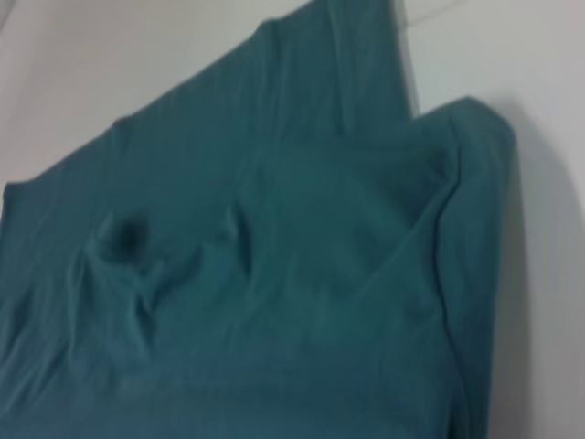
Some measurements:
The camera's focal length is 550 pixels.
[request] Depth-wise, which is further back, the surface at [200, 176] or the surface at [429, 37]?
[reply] The surface at [200, 176].
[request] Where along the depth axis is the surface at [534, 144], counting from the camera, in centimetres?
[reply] Approx. 27.6cm.
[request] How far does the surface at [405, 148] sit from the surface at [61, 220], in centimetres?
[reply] Approx. 37.7cm.
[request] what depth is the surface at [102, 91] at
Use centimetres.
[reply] Approx. 64.1cm.
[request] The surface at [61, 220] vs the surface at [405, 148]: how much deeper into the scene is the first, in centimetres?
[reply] Approx. 23.0cm.
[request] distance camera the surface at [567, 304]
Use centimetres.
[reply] Approx. 23.1cm.
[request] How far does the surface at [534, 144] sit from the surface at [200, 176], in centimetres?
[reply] Approx. 25.2cm.
